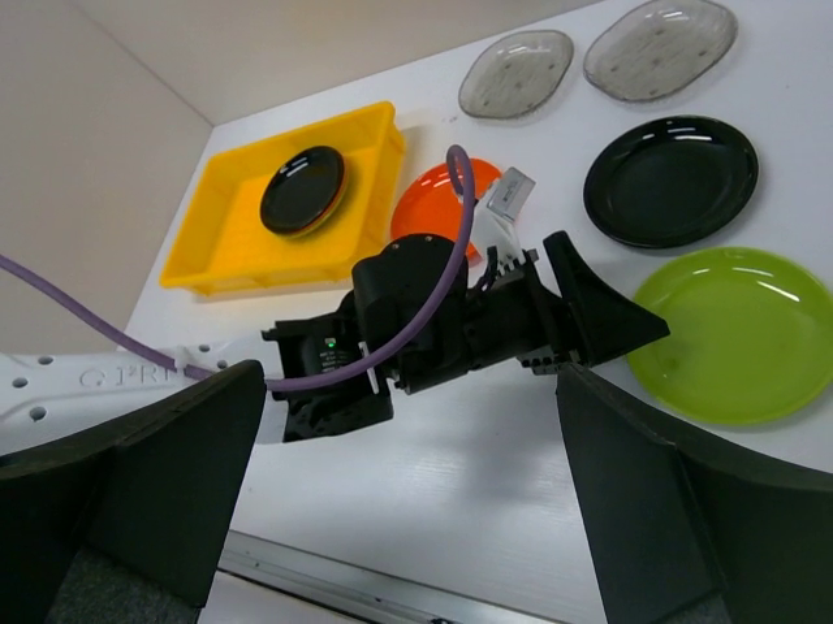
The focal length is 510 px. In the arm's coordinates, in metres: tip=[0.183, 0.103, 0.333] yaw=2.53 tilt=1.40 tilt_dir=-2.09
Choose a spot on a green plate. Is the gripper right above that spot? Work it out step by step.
Green plate: pixel (745, 358)
Where the gripper would land: (626, 507)
Offset right in the picture ≈ 0.109 m
Offset up in the picture ≈ 0.103 m
Picture right, in the arm's axes = (cos(yaw), sin(yaw)) = (cos(2.53), sin(2.53)) = (-0.819, 0.574)
Picture up, in the arm's axes = (-sin(yaw), cos(yaw)) = (-0.574, -0.819)
Move = offset right · picture right + offset up · picture up = 0.109 · (-0.819, 0.574) + 0.103 · (-0.574, -0.819) = (-0.148, -0.022) m
Target = tip + move = (0.183, 0.103) + (-0.148, -0.022) = (0.035, 0.081) m
Distance to move = √((-0.148)² + (-0.022)²) = 0.150 m
Lined up (within 0.02 m)? 0.150 ≥ 0.02, so no
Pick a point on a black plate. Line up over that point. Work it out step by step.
Black plate: pixel (674, 178)
Where the gripper would land: (626, 507)
Offset right in the picture ≈ 0.098 m
Offset up in the picture ≈ 0.292 m
Picture right, in the arm's axes = (cos(yaw), sin(yaw)) = (cos(2.53), sin(2.53)) = (-0.819, 0.574)
Picture up, in the arm's axes = (-sin(yaw), cos(yaw)) = (-0.574, -0.819)
Move = offset right · picture right + offset up · picture up = 0.098 · (-0.819, 0.574) + 0.292 · (-0.574, -0.819) = (-0.248, -0.183) m
Target = tip + move = (0.183, 0.103) + (-0.248, -0.183) = (-0.065, -0.080) m
Distance to move = √((-0.248)² + (-0.183)²) = 0.308 m
Lined up before the move (within 0.02 m)? 0.308 ≥ 0.02, so no
